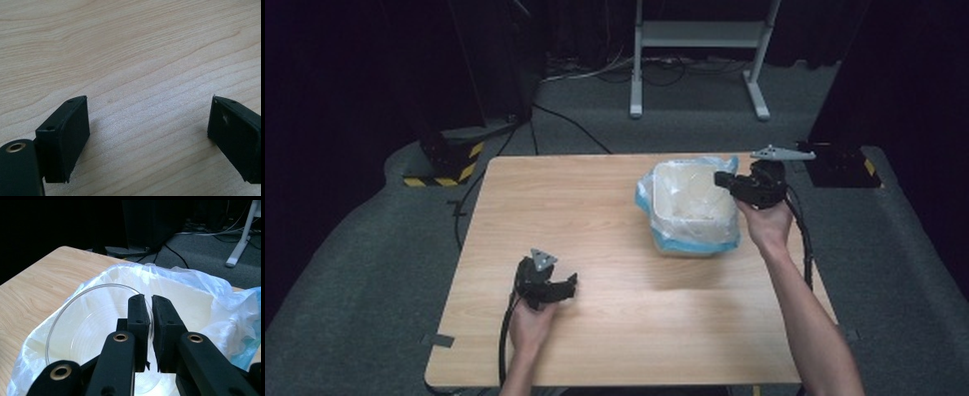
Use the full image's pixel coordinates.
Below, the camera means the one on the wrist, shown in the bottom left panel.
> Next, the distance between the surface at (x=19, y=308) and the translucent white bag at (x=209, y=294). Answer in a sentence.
Between the surface at (x=19, y=308) and the translucent white bag at (x=209, y=294), the distance is 45 cm.
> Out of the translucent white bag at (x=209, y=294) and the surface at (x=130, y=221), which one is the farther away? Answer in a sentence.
Of the translucent white bag at (x=209, y=294) and the surface at (x=130, y=221), the more distant from the viewpoint is the surface at (x=130, y=221).
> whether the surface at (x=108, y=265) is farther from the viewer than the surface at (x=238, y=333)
yes
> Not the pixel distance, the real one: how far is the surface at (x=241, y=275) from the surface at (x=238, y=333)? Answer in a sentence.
A string stretched from the surface at (x=241, y=275) to the surface at (x=238, y=333) would measure 138 cm.
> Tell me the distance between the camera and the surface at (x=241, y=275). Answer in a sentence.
The range from the camera to the surface at (x=241, y=275) is 130 cm.
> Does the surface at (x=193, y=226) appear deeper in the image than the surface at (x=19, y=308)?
yes
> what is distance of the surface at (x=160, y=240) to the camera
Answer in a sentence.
In this image, the depth of the surface at (x=160, y=240) is roughly 165 cm.
